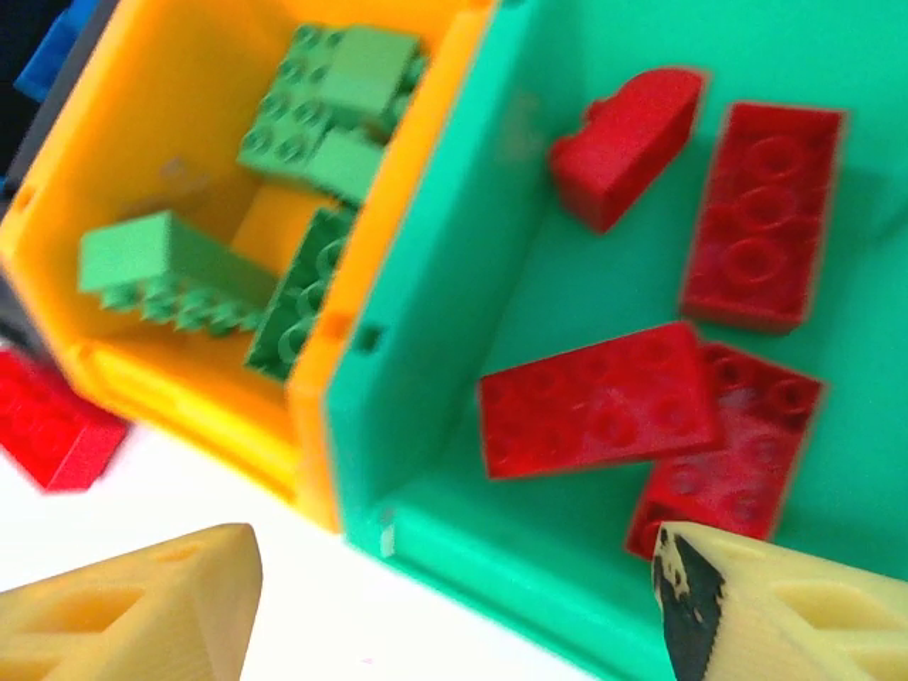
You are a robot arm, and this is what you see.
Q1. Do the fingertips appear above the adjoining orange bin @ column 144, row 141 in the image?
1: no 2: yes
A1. 1

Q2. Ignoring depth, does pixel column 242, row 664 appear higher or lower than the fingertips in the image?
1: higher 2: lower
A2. 2

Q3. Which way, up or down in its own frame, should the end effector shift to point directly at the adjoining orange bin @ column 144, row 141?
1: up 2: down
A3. 1

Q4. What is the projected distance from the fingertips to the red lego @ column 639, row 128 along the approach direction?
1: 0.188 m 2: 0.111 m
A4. 2

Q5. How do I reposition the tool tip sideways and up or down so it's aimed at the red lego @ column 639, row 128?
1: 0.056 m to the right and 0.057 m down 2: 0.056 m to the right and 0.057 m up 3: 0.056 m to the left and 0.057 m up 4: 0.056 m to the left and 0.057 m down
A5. 2

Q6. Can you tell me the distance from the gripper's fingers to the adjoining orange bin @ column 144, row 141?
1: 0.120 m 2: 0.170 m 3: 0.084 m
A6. 2

